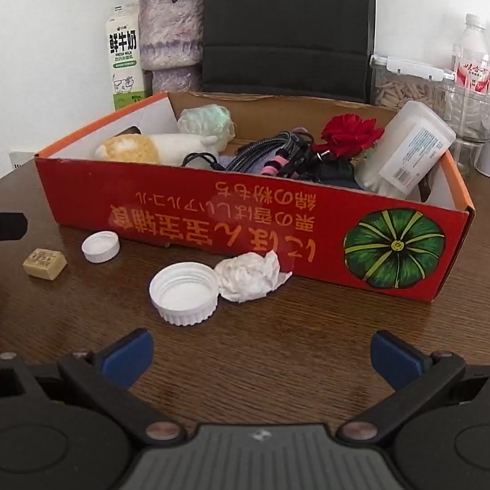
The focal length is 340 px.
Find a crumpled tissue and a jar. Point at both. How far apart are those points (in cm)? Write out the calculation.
Crumpled tissue: pixel (253, 277), depth: about 19.7 cm
Jar: pixel (409, 86), depth: about 37.6 cm
Offset in the image plane: about 31.0 cm
Depth offset = 37.6 - 19.7 = 17.9 cm
Straight-line distance = sqrt(offset in the image plane^2 + depth offset^2) = sqrt(31.0^2 + 17.9^2) = 35.8 cm
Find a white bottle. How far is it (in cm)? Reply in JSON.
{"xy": [411, 149], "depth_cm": 22.1}
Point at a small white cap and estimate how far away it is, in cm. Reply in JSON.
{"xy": [101, 247], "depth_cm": 23.2}
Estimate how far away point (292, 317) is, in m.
0.194
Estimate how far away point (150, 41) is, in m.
0.446
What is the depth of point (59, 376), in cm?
7.5
